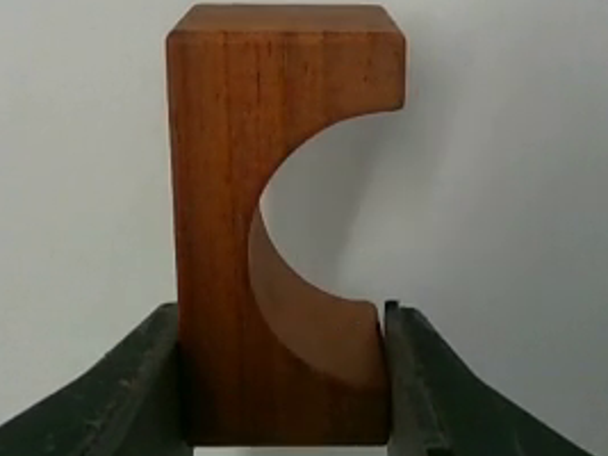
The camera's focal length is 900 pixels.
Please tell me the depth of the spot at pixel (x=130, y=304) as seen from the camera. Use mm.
I'd estimate 192 millimetres.

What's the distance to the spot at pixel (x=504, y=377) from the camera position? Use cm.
It's roughly 17.5 centimetres from the lens.

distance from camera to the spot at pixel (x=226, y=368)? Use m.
0.124 metres.

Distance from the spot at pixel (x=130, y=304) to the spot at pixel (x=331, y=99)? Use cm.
They're about 9.6 centimetres apart.

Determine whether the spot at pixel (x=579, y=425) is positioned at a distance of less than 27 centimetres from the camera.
yes

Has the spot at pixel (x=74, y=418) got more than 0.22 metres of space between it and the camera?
no

